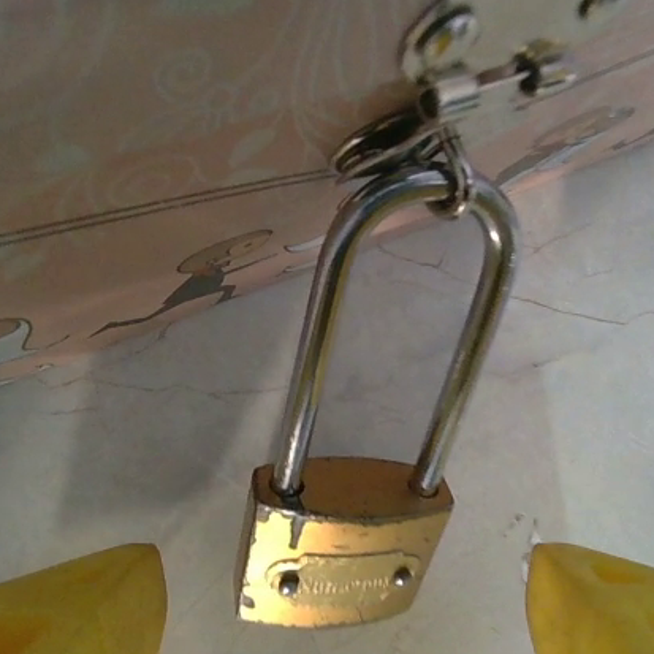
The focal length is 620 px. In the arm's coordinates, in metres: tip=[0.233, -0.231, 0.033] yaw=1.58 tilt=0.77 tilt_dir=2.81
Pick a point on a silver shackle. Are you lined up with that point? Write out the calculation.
Silver shackle: at (398, 190)
Going straight down, the gripper lands at: (346, 579)
Offset right in the image ~ -0.006 m, ignoring height (the point only appears right of the landing spot because of the viewpoint)
Offset up in the image ~ 0.043 m
Image right, in the arm's axes = (cos(yaw), sin(yaw)) = (cos(1.58), sin(1.58)) = (-0.009, 1.000)
Image up, in the arm's axes = (-sin(yaw), cos(yaw)) = (-1.000, -0.009)
Move = offset right * image right + offset up * image up = -0.006 * (-0.009, 1.000) + 0.043 * (-1.000, -0.009) = (-0.043, -0.006) m
New position = tip + move = (0.233, -0.231) + (-0.043, -0.006) = (0.190, -0.237) m
Length of the move = sqrt((-0.043)**2 + (-0.006)**2) = 0.043 m
Lined up (within 0.02 m)? 0.043 >= 0.02, so no
